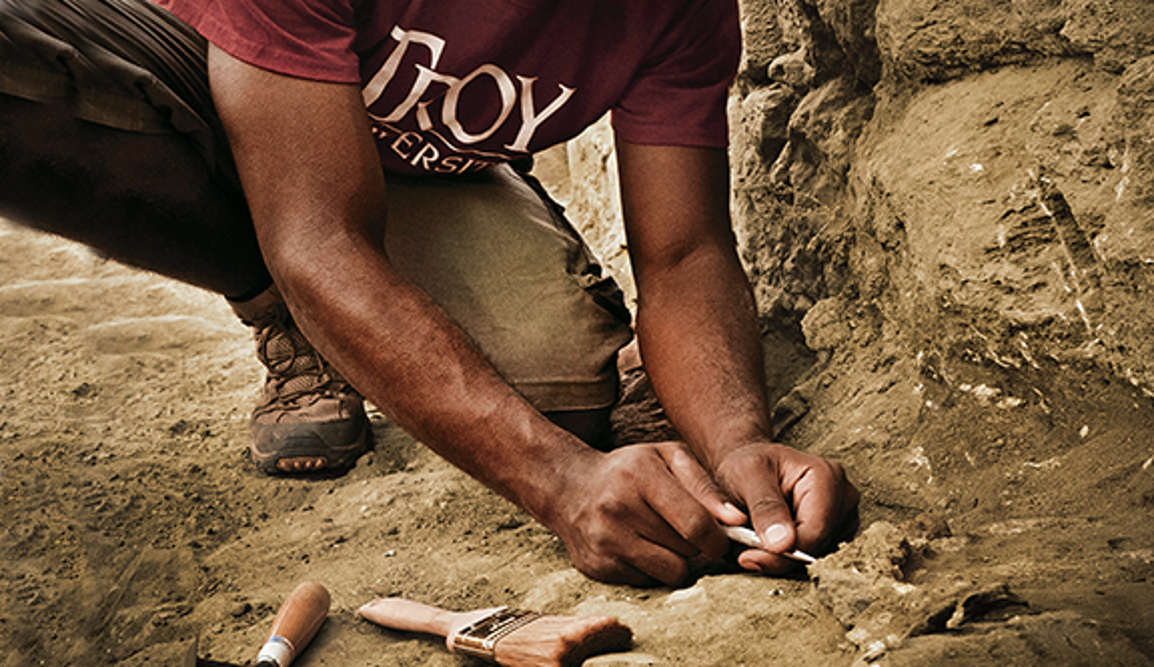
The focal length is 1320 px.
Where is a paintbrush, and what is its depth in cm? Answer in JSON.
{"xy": [505, 631], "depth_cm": 91.4}
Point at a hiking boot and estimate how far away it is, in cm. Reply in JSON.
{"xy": [299, 397], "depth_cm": 141.6}
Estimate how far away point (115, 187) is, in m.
1.216
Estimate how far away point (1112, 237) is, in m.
0.950
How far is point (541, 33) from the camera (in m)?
1.181
